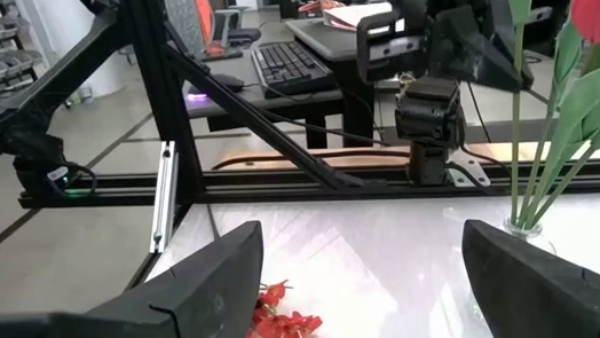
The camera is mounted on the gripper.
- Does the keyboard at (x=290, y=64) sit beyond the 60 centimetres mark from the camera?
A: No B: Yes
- B
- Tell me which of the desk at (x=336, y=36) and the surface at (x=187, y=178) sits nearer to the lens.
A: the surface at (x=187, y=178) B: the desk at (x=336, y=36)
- A
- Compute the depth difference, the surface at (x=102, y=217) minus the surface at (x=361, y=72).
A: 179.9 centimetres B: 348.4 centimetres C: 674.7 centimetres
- A
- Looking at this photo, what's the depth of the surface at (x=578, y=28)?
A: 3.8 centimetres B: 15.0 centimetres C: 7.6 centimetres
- B
